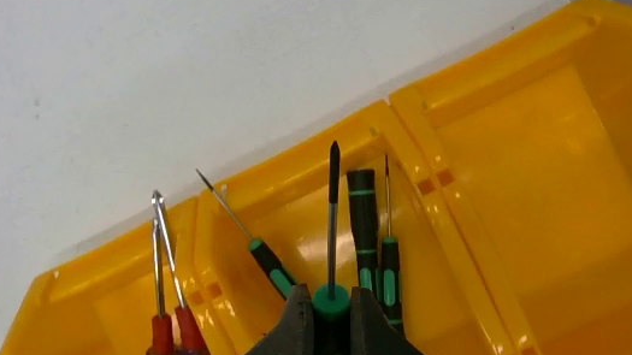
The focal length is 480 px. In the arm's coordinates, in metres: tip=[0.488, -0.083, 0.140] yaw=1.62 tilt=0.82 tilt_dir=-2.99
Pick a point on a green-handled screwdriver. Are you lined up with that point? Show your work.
Green-handled screwdriver: pixel (391, 253)
Going straight down, the gripper lands at: (330, 300)
Gap right in the image ≈ 0.019 m
Gap up in the image ≈ 0.004 m
Image right, in the arm's axes = (cos(yaw), sin(yaw)) = (cos(1.62), sin(1.62)) = (-0.049, 0.999)
Image up, in the arm's axes = (-sin(yaw), cos(yaw)) = (-0.999, -0.049)
Move = gap right × image right + gap up × image up = 0.019 × (-0.049, 0.999) + 0.004 × (-0.999, -0.049) = (-0.005, 0.019) m
Goal = tip + move = (0.488, -0.083) + (-0.005, 0.019) = (0.483, -0.064) m
Length of the move = √((-0.005)² + 0.019²) = 0.01965 m
Lined up (within 0.02 m)? 0.01965 < 0.02, so yes
